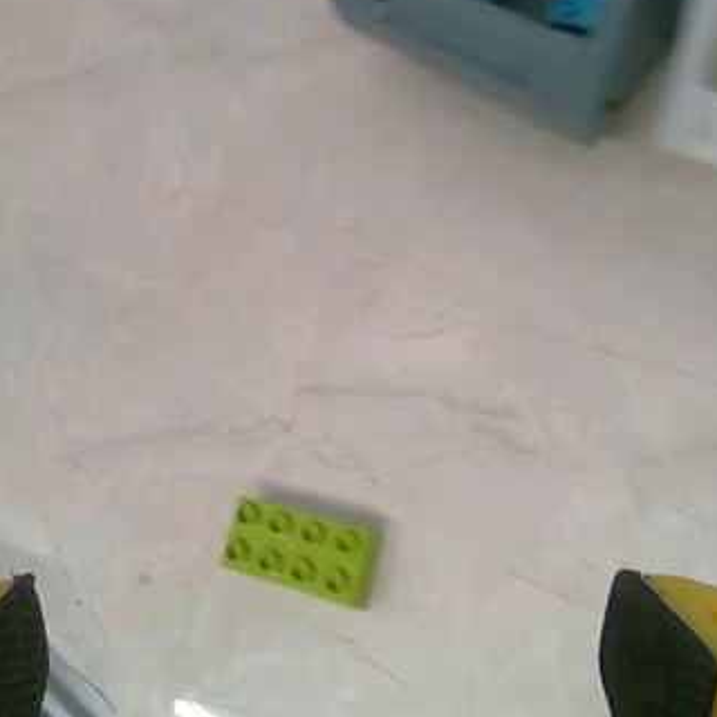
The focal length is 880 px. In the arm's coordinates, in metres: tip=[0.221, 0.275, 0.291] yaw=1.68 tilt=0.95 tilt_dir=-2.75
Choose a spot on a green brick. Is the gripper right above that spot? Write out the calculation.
Green brick: pixel (281, 545)
Spot straight below the gripper: (588, 679)
Gap right in the image ≈ -0.118 m
Gap up in the image ≈ 0.054 m
Image right, in the arm's axes = (cos(yaw), sin(yaw)) = (cos(1.68), sin(1.68)) = (-0.109, 0.994)
Image up, in the arm's axes = (-sin(yaw), cos(yaw)) = (-0.994, -0.109)
Move = gap right · image right + gap up · image up = -0.118 · (-0.109, 0.994) + 0.054 · (-0.994, -0.109) = (-0.041, -0.123) m
Target = tip + move = (0.221, 0.275) + (-0.041, -0.123) = (0.180, 0.152) m
Distance to move = √((-0.041)² + (-0.123)²) = 0.130 m
Lined up (within 0.02 m)? 0.130 ≥ 0.02, so no
